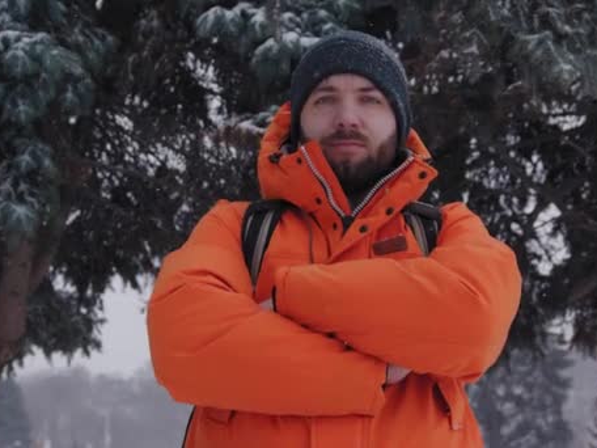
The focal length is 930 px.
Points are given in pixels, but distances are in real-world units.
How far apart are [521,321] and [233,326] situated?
9023 millimetres

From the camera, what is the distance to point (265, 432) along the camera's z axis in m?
2.02

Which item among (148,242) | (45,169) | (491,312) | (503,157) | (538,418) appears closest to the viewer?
(491,312)

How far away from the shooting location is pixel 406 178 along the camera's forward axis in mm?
2176

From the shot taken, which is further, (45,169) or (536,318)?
(536,318)

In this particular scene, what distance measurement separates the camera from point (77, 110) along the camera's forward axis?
6.98 metres

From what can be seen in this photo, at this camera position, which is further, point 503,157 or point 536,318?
point 536,318

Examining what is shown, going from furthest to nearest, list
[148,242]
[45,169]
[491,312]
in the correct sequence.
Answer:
[148,242]
[45,169]
[491,312]

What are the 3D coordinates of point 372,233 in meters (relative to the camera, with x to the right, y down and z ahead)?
(0.17, 0.02, 2.19)

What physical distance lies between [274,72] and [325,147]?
425cm

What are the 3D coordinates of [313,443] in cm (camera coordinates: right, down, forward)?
(3, 46, 196)

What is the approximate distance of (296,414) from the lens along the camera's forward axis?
1.99 m

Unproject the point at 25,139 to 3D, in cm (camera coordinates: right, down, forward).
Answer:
(-206, -64, 705)

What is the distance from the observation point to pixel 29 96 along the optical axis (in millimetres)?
6633

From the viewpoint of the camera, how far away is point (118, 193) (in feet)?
31.4

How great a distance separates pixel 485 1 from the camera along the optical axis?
6119 mm

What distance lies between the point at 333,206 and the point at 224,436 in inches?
22.9

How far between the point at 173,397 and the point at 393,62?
103 cm

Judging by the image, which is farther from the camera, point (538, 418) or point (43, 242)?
point (538, 418)

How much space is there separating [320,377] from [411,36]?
5.24 meters

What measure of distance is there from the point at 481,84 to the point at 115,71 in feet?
10.2

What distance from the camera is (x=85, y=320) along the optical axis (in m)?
11.5

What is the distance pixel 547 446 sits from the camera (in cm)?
3216
